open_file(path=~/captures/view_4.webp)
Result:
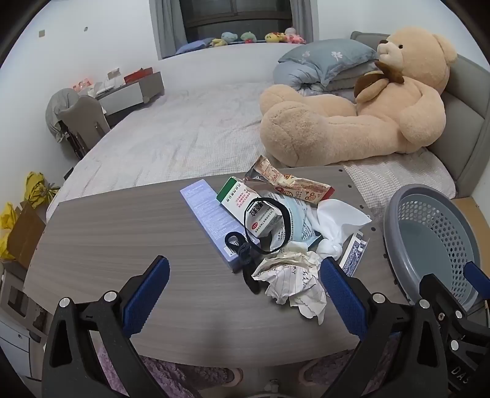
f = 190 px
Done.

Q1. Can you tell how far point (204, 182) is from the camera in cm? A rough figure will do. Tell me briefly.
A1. Point (204, 182) sits 29 cm from the camera.

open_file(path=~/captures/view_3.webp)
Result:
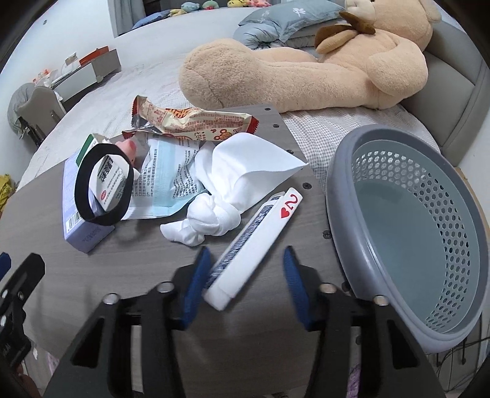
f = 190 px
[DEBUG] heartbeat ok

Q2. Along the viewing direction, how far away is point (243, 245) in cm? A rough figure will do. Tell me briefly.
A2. In camera coordinates, point (243, 245) has a depth of 12 cm.

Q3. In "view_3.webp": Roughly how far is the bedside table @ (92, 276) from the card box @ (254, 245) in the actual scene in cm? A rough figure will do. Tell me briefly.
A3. The bedside table @ (92, 276) and the card box @ (254, 245) sit about 15 cm from each other.

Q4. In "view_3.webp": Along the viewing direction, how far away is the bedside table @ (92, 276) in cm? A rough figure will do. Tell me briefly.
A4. In camera coordinates, the bedside table @ (92, 276) has a depth of 12 cm.

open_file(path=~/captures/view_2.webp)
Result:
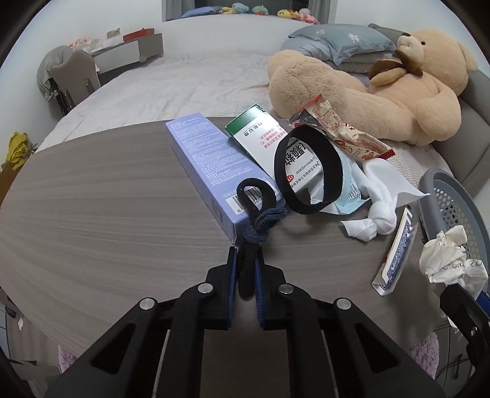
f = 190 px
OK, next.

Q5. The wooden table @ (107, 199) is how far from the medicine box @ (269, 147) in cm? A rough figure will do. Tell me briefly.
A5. Measured point to point, the medicine box @ (269, 147) and the wooden table @ (107, 199) are 17 cm apart.

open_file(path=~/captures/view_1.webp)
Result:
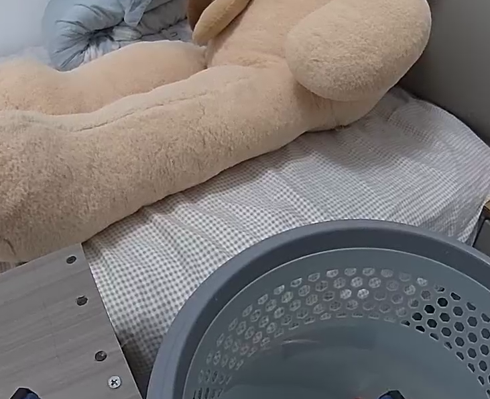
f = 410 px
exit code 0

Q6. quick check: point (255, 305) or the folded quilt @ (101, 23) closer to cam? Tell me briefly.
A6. Weighing point (255, 305) against the folded quilt @ (101, 23) for camera distance, the nearer is point (255, 305).

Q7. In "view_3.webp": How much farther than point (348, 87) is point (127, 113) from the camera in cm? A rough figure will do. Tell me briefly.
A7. From the viewpoint, point (127, 113) is farther than point (348, 87) by approximately 12 cm.

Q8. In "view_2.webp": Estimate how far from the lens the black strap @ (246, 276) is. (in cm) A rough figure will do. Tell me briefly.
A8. The camera sees the black strap @ (246, 276) at a depth of 11 cm.

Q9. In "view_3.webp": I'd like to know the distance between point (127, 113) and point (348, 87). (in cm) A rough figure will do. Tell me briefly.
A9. The distance from point (127, 113) to point (348, 87) is 68 cm.

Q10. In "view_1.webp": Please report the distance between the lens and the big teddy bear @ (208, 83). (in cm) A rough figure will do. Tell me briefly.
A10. The big teddy bear @ (208, 83) is at a depth of 56 cm.

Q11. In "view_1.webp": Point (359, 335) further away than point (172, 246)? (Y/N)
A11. N

